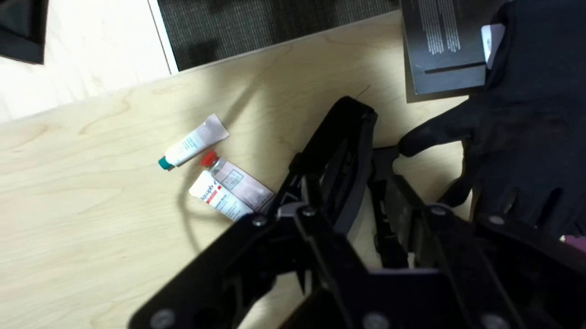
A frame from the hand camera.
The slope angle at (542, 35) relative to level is 19°.
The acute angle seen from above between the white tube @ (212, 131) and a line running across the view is 32°.
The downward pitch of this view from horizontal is 75°.
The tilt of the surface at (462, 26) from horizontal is 15°.
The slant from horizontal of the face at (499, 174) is 55°.
